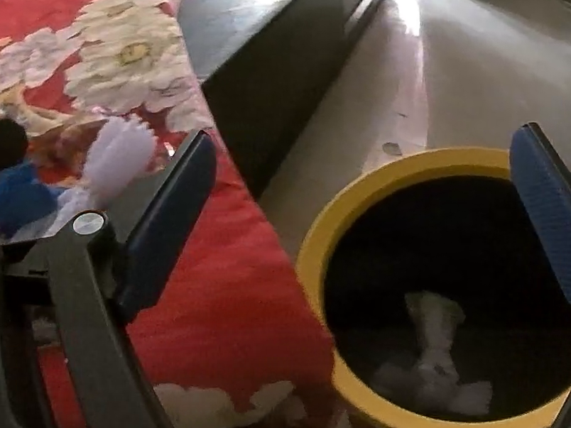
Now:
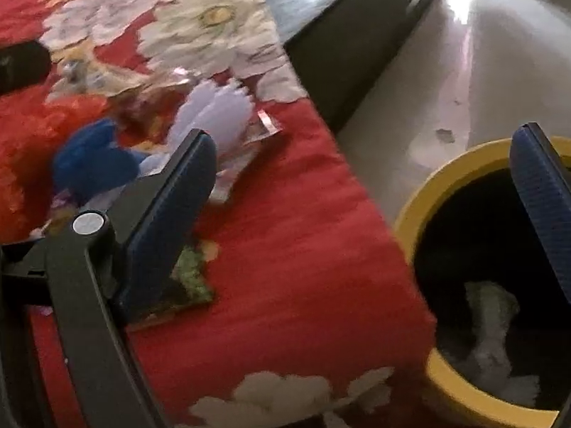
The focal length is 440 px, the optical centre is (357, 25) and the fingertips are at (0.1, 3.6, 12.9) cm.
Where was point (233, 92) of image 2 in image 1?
[136, 127]
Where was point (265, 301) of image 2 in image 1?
[168, 319]
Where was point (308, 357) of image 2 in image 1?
[208, 370]
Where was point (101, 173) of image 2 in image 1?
[24, 208]
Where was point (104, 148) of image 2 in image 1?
[26, 185]
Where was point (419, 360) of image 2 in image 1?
[319, 375]
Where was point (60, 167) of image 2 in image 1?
out of view
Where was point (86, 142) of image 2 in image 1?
[10, 180]
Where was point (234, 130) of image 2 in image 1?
[140, 162]
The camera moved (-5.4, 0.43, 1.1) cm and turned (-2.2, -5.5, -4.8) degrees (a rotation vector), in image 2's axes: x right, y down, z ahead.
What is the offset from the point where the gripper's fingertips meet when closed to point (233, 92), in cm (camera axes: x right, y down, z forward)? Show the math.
Match in image 1: (136, 127)
Lens distortion: too large to triangulate
Estimated depth ≈ 29.3 cm
Right of the camera ≈ -8.6 cm
Down from the camera ≈ 4.7 cm
Offset = (right, down, depth) - fingertips = (-8.6, 4.7, 29.3) - (0.1, 3.6, 12.9) = (-8.7, 1.1, 16.4) cm
Between the fingers? no
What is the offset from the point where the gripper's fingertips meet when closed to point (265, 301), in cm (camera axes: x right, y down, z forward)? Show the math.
Match in image 1: (168, 319)
Lens distortion: too large to triangulate
Estimated depth ≈ 20.0 cm
Right of the camera ≈ -5.0 cm
Down from the camera ≈ 15.0 cm
Offset = (right, down, depth) - fingertips = (-5.0, 15.0, 20.0) - (0.1, 3.6, 12.9) = (-5.1, 11.4, 7.1) cm
Between the fingers? no
